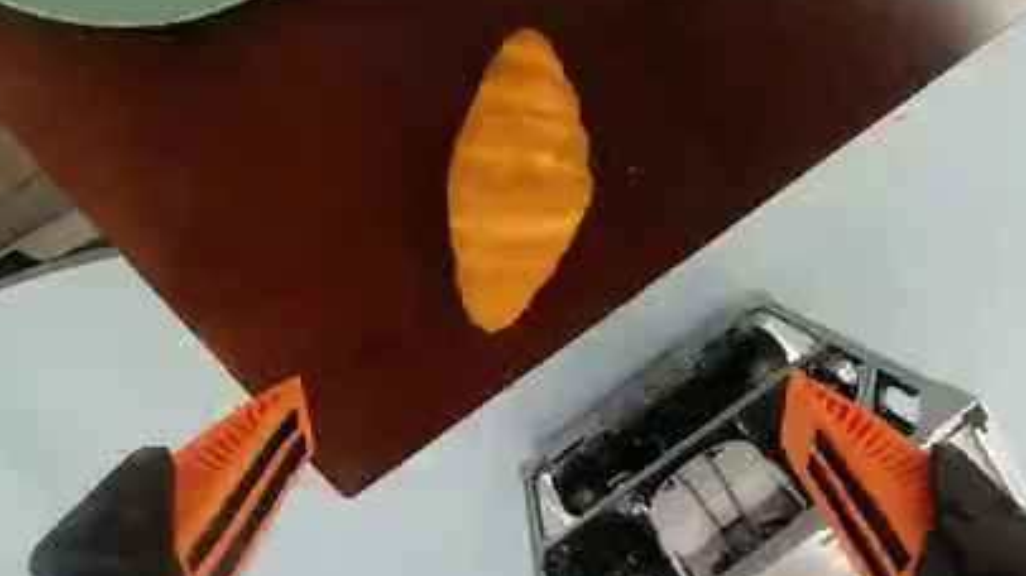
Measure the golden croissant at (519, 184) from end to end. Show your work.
Physical size: about 13.5 cm
Opposite edges: (519, 31), (519, 314)
Size in the image = 314 - 31 = 283 px
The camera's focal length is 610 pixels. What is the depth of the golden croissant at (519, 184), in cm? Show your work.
Distance = focal length * physical size / size in the image = 610 * 13.5 / 283 = 29.1 cm
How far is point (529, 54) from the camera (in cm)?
28.0
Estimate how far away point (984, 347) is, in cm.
119.3
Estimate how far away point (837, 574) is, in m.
0.62
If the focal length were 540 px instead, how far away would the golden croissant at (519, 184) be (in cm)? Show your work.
Distance = focal length * physical size / size in the image = 540 * 13.5 / 283 = 25.8 cm
